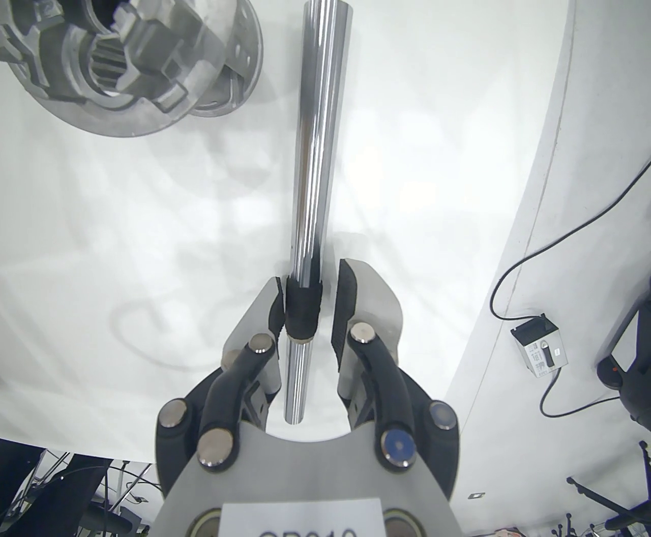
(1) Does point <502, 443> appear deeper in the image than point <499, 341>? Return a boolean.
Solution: True
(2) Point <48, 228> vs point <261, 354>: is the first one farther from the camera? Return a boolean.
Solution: True
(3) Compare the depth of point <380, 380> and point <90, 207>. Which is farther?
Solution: Point <90, 207>
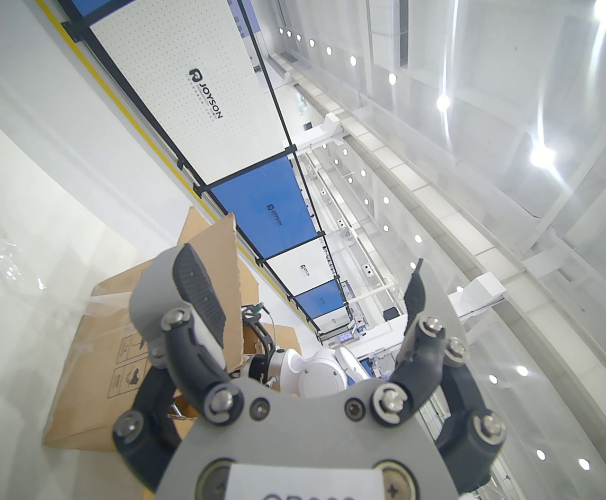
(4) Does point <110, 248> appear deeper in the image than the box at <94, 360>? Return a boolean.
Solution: True
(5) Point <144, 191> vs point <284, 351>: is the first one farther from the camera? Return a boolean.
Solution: True
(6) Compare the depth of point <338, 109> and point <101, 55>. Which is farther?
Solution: Point <338, 109>
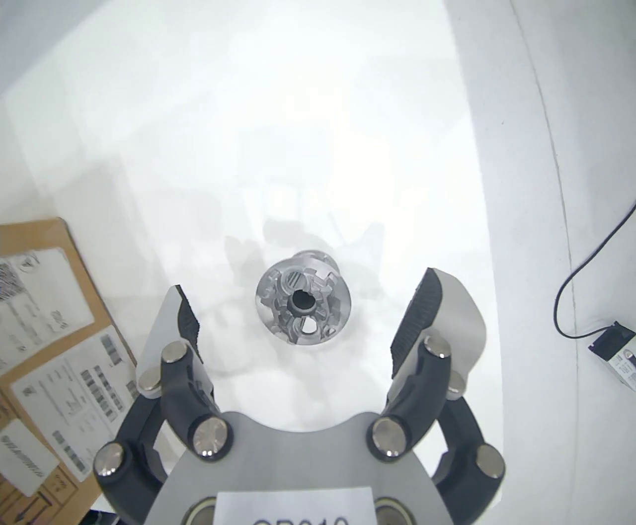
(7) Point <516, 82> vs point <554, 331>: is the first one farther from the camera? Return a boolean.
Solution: False
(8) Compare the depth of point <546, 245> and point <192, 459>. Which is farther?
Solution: Point <546, 245>
